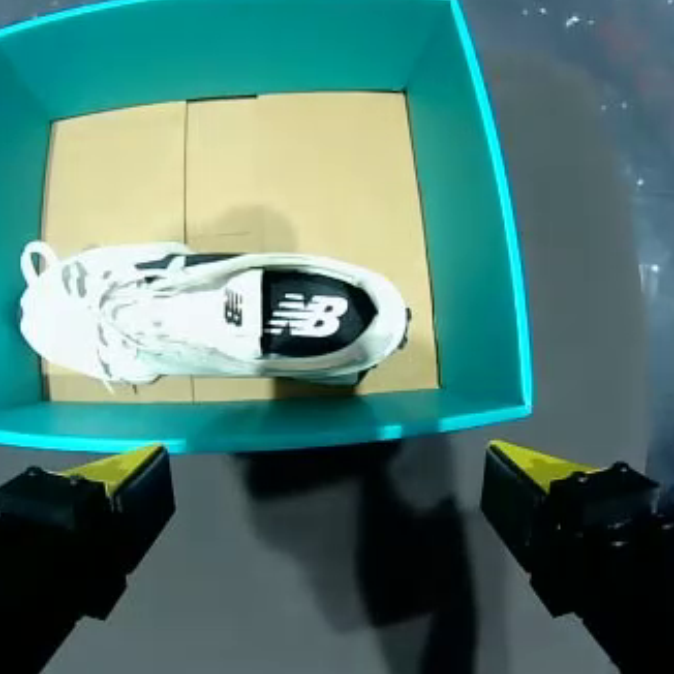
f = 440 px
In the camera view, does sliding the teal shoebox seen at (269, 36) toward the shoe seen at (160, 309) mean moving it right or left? left
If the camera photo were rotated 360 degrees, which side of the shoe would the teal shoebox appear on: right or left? right
